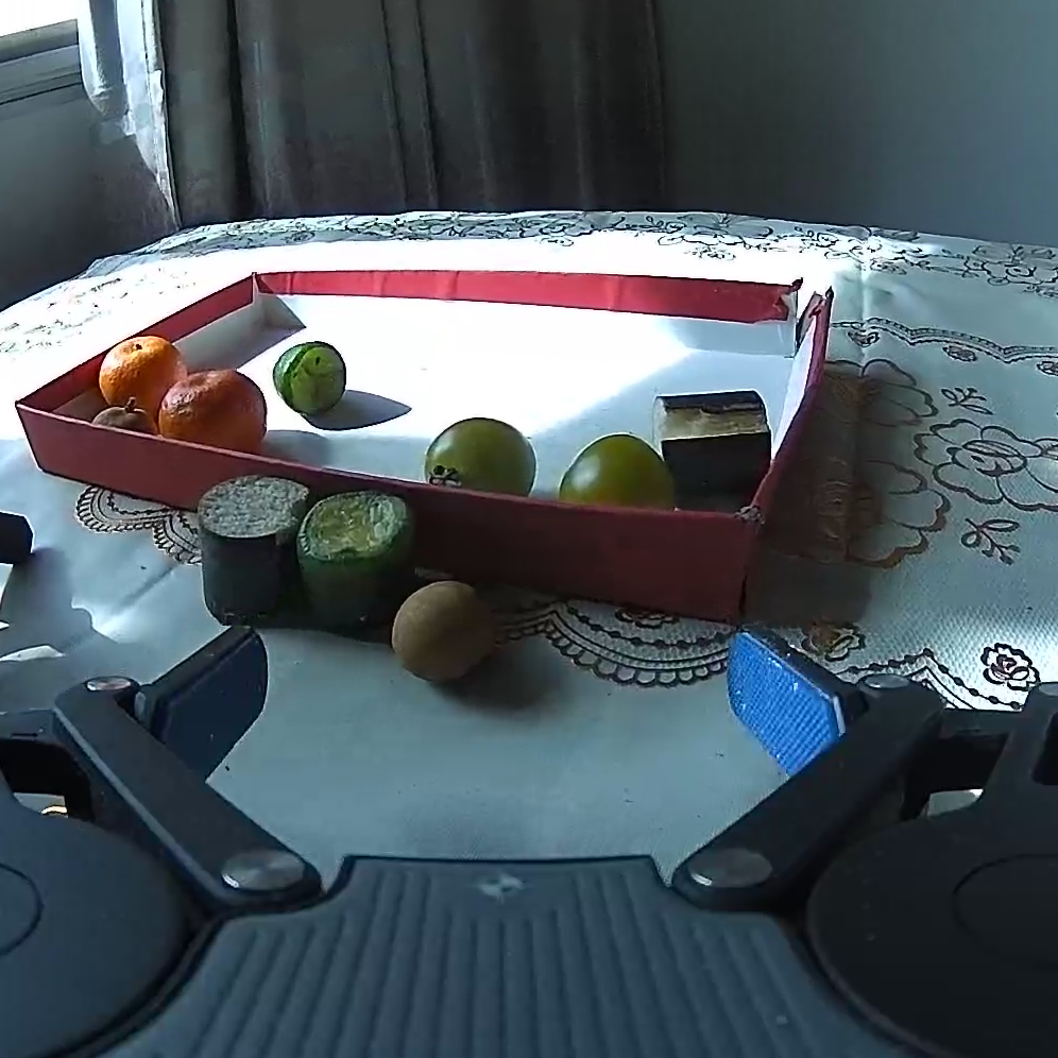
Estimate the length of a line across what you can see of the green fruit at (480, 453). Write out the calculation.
Physical size: about 3.4 cm
Opposite edges: (429, 446), (534, 461)
Size in the image = sqrt((534 - 429)^2 + (461 - 446)^2) = 106 px
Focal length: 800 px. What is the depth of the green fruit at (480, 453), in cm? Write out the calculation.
Distance from the camera = focal length * physical size / size in the image = 800 * 3.4 / 106 = 25.7 cm
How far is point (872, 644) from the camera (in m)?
0.189
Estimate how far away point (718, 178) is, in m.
1.254
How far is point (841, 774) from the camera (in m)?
0.069
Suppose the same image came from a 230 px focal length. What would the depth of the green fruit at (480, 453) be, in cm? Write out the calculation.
Distance from the camera = focal length * physical size / size in the image = 230 * 3.4 / 106 = 7.4 cm
